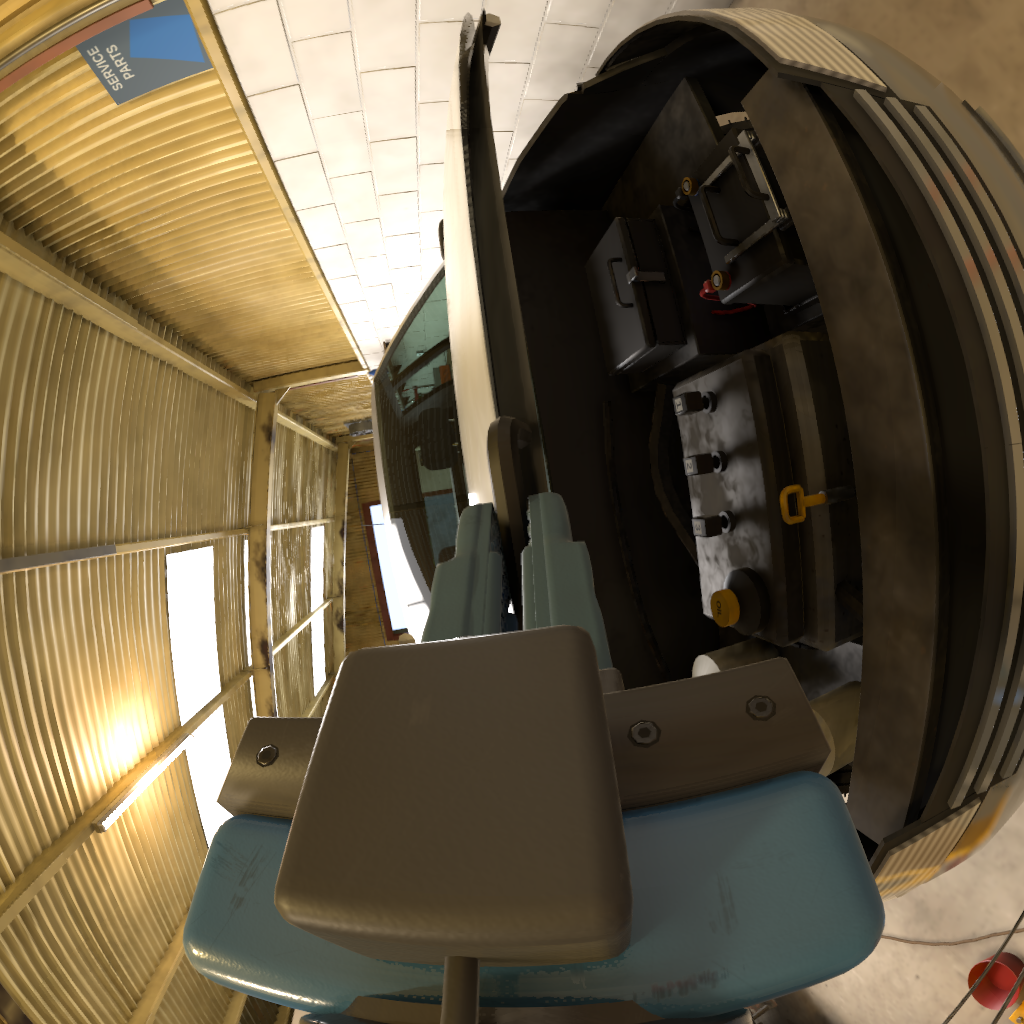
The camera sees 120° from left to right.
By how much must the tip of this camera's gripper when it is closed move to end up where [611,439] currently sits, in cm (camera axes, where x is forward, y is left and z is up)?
(95.8, -23.0, 17.6)

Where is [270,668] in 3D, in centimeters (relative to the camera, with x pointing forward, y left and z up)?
(508.1, 284.3, -184.2)

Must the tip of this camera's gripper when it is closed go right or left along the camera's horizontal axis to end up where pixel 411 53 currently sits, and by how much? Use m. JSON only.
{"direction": "left", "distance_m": 0.372}

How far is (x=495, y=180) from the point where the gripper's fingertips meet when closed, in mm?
156

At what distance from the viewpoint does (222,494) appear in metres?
4.606

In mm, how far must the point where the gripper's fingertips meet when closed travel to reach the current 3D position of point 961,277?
452

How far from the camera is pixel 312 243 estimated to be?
2.451m

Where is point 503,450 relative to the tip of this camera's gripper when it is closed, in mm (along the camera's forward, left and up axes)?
(-15, 5, 26)

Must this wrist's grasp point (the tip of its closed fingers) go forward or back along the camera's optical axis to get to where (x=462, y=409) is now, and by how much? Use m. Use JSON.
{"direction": "forward", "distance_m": 0.136}

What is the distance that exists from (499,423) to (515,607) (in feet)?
0.184

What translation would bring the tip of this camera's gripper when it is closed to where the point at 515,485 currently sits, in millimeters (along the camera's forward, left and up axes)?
(-15, 1, 15)

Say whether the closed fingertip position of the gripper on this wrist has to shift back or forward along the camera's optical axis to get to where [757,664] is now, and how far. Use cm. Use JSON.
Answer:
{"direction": "back", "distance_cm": 9.0}

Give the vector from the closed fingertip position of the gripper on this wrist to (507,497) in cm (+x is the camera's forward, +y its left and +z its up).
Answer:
(-1.5, 0.3, 1.2)

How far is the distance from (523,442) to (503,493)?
3.1 centimetres

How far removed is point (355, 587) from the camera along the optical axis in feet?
39.354

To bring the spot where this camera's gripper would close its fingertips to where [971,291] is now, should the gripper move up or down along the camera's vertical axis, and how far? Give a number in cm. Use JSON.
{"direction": "up", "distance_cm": 19.5}

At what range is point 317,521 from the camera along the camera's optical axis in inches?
330.94

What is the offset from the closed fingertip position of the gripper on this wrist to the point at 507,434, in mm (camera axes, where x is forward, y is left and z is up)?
(-13, 3, 31)

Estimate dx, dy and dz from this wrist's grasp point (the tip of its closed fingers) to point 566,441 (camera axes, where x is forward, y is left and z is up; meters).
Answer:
(0.989, -0.127, 0.174)
